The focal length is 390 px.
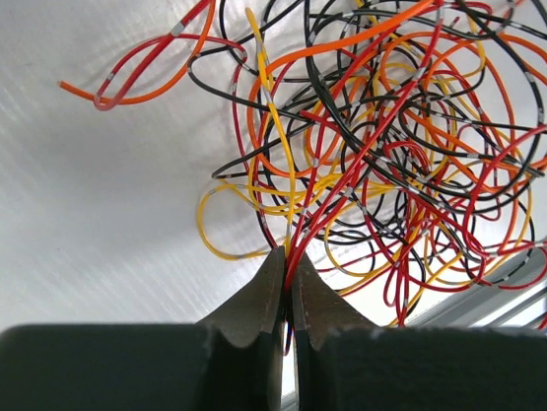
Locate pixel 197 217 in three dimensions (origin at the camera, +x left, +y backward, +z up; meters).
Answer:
(0.032, -0.158, -0.005)

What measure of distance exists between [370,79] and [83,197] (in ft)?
0.38

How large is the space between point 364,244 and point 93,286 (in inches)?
4.91

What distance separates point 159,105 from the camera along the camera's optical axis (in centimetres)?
13.6

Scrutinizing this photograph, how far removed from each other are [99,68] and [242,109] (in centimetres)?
4.9

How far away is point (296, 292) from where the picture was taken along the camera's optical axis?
0.313 ft

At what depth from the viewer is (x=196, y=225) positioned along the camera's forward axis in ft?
0.52

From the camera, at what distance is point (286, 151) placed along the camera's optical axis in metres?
0.14

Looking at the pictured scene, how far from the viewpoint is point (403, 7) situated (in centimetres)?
14.6

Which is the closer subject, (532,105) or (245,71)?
(245,71)

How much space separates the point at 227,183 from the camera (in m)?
0.15

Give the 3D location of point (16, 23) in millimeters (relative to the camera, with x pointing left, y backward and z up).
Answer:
(76, -115, 54)

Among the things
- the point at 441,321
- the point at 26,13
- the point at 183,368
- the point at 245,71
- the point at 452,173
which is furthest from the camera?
the point at 441,321

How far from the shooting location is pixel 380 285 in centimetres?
21.0

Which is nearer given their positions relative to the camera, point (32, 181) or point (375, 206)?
point (32, 181)

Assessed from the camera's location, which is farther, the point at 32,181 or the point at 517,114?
the point at 517,114

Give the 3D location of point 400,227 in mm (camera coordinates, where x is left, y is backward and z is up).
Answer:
(-62, -186, -11)

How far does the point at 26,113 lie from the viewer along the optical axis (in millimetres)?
126

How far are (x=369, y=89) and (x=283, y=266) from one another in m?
0.08

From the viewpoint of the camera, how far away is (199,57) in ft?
0.44

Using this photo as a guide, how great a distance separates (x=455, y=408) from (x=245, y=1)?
5.31 inches

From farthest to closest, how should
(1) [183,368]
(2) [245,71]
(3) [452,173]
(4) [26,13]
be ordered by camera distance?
(3) [452,173], (2) [245,71], (4) [26,13], (1) [183,368]

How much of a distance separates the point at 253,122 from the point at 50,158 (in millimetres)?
72
